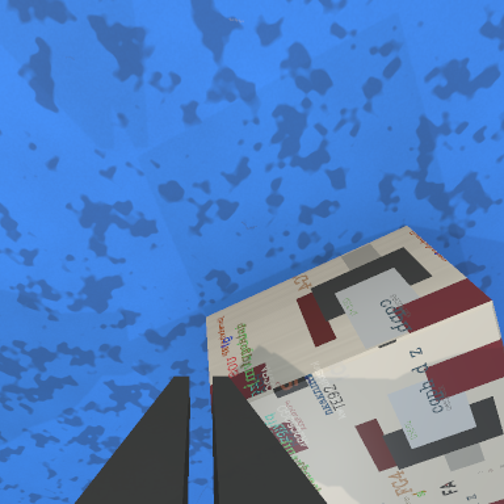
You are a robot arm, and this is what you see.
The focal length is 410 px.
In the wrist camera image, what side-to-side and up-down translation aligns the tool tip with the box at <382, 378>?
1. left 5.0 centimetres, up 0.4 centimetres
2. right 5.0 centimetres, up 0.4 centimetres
2
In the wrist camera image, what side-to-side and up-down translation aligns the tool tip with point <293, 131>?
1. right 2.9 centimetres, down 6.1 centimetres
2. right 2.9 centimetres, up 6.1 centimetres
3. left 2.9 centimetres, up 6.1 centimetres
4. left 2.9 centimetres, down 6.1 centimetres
2
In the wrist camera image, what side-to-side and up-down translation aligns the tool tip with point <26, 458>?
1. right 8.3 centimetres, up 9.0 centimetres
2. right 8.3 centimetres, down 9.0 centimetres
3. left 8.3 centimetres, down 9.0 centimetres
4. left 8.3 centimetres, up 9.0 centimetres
3
